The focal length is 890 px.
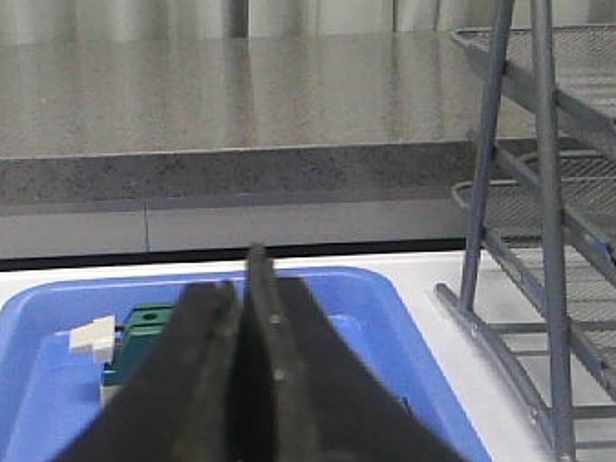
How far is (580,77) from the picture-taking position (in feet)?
2.127

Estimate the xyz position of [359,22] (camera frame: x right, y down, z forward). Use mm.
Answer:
(77, -308, 1311)

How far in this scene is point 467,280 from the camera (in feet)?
2.032

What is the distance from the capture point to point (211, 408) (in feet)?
0.290

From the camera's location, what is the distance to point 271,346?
9.7cm

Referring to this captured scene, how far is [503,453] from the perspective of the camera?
504mm

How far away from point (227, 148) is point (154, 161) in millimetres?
60

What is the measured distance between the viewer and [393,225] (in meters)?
0.752

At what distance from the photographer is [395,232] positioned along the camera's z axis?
0.755 metres

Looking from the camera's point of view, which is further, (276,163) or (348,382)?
(276,163)

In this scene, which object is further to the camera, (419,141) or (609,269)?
(419,141)

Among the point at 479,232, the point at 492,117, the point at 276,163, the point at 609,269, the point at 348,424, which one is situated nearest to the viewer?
the point at 348,424

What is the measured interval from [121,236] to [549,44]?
15.98 inches

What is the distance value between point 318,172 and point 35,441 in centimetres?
32.0

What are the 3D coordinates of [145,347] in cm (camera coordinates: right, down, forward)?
(-9.3, 6.7, 52.0)

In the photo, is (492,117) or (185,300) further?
(492,117)

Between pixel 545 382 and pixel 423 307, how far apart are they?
0.121 m

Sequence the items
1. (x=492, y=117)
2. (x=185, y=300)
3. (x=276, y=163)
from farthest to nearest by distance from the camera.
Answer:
(x=276, y=163) → (x=492, y=117) → (x=185, y=300)

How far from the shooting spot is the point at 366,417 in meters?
0.083

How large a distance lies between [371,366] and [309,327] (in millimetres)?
486

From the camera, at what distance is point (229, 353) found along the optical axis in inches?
4.04

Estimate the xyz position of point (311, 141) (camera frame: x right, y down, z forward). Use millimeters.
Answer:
(3, -73, 730)

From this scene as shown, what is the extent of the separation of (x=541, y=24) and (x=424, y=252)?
338 mm
